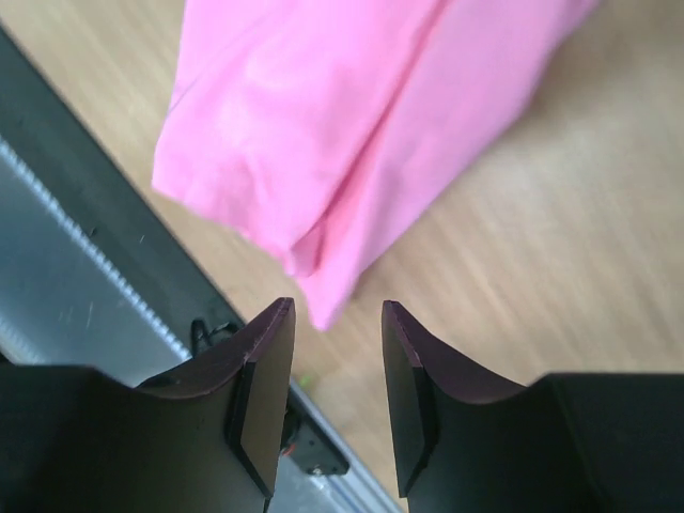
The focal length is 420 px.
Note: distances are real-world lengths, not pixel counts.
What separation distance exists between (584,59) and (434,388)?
18.1 cm

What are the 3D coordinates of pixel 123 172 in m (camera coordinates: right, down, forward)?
(-0.187, -0.071, 0.352)

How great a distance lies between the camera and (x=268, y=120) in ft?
0.835

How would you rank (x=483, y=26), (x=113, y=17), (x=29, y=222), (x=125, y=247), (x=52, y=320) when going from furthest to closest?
(x=52, y=320)
(x=29, y=222)
(x=125, y=247)
(x=113, y=17)
(x=483, y=26)

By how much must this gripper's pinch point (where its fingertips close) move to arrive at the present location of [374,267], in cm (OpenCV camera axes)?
(2.4, -1.0, 14.3)

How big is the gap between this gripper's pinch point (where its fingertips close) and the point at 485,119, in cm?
11.9

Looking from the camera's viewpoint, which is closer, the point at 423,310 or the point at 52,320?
the point at 423,310

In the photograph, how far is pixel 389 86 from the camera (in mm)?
214

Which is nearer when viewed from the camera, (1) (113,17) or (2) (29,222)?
(1) (113,17)

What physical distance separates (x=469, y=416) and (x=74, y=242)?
484 millimetres

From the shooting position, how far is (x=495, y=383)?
0.245 feet

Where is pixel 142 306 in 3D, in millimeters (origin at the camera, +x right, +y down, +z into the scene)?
(-213, 53, 441)

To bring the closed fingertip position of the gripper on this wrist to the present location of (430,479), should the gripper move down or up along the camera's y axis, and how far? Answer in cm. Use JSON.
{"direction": "down", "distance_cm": 2.0}

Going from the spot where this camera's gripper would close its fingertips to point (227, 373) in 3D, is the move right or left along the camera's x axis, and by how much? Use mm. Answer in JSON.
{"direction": "left", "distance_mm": 19}

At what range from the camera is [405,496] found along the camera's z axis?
9.4 cm

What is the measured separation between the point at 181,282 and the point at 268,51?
23.8 cm

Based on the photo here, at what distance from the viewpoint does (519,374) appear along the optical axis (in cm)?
28.7

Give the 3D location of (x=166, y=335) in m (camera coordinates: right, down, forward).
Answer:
(-0.192, 0.086, 0.452)

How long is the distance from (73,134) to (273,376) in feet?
1.157

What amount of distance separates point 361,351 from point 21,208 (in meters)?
0.392

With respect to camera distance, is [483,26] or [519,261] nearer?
[483,26]

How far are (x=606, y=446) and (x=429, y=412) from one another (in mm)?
39

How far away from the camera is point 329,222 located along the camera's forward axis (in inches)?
10.39

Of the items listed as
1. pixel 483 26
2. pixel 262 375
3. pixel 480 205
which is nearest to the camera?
pixel 262 375

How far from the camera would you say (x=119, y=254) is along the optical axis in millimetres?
410

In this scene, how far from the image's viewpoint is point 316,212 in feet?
0.849

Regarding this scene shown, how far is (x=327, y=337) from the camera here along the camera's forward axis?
1.152 feet
